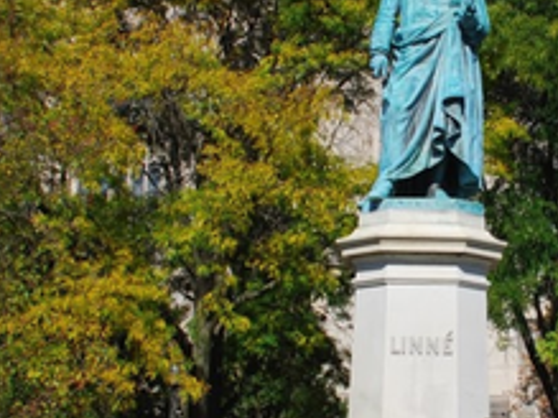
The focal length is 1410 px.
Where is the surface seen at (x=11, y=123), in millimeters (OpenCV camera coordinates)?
(-3406, -1096, 18505)

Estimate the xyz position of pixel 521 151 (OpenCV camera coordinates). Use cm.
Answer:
(434, -103, 2502)

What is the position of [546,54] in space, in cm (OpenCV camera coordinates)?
(428, -247, 2224)

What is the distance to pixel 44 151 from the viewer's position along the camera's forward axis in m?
19.4

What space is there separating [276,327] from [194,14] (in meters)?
5.45

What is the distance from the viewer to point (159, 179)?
24918mm

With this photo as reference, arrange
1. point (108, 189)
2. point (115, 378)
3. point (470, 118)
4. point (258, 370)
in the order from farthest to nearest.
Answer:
point (258, 370) → point (108, 189) → point (115, 378) → point (470, 118)

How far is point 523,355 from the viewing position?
3822 cm

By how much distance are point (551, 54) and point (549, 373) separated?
691 centimetres

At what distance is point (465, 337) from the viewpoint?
1115 centimetres

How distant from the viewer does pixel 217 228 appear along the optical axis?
70.4 ft

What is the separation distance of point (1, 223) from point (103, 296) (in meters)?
2.16

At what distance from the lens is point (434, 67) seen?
12.1 metres

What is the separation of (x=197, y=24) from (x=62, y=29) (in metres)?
2.80

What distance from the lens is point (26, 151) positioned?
58.2ft

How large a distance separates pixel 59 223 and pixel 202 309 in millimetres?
2738

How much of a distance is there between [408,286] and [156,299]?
10206 millimetres

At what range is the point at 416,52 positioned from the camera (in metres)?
12.2

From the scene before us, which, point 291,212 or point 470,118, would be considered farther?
point 291,212

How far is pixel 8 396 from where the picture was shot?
1835 centimetres

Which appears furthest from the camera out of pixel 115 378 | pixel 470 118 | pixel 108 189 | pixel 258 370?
pixel 258 370

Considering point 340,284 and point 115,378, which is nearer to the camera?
point 115,378

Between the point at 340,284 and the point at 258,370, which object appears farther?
the point at 258,370
